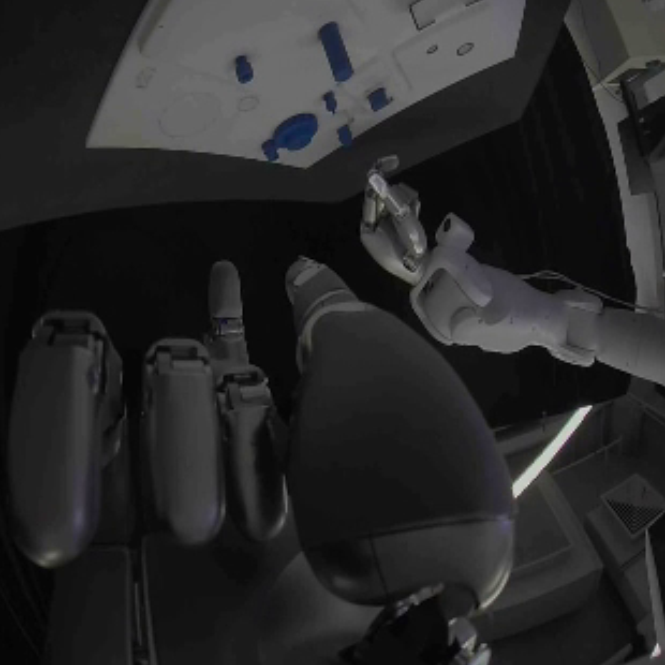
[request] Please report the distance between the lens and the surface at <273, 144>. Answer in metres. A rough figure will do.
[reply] 0.34
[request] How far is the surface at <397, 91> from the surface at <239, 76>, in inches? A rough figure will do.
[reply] 9
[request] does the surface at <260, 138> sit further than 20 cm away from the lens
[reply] yes
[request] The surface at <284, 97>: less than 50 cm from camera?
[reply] yes
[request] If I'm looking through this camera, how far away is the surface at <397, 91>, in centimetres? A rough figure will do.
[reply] 32
